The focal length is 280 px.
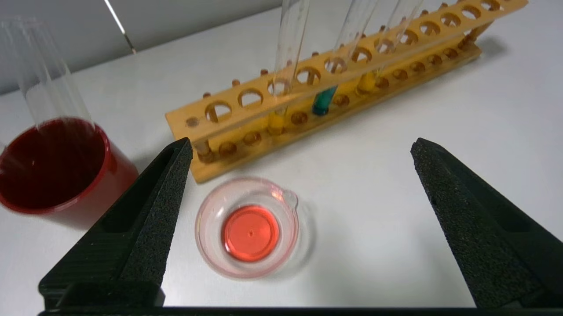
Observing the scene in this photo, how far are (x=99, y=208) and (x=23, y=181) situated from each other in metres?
0.062

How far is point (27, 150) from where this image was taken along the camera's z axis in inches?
8.98

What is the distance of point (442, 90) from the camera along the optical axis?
375mm

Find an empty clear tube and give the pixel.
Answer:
(48, 83)

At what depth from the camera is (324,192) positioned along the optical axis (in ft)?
1.006

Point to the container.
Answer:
(248, 228)

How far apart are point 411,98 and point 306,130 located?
152 mm

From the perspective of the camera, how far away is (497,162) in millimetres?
327

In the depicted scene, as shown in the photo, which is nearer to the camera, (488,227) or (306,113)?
(488,227)

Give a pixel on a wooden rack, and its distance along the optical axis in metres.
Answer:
[334,83], 0.269 metres

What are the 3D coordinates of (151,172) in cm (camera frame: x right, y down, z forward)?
(-4.3, 0.5, 9.5)

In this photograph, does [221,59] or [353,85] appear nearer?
[353,85]

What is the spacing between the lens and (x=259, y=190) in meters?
0.303

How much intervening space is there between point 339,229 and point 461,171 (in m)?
0.208

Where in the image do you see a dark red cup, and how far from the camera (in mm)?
(53, 169), 248 mm

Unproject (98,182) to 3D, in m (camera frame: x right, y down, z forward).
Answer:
(-0.135, 0.020, 0.211)

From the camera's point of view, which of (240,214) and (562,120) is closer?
(240,214)

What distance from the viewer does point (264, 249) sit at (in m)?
0.277

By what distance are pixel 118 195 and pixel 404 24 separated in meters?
0.296

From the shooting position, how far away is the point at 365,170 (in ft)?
1.049

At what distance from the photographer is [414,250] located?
28.0cm
